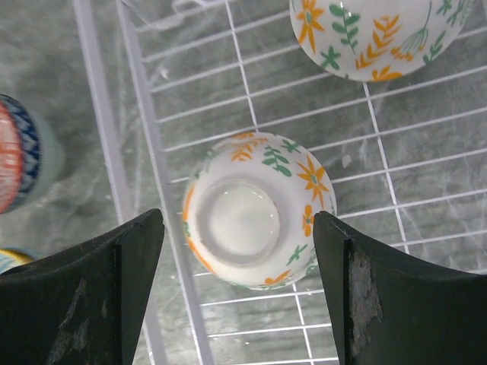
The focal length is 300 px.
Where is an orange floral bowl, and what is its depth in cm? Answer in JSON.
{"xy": [257, 189], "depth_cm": 17.7}
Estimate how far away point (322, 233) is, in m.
0.128
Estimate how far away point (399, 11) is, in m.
0.166
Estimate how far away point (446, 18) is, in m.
0.174
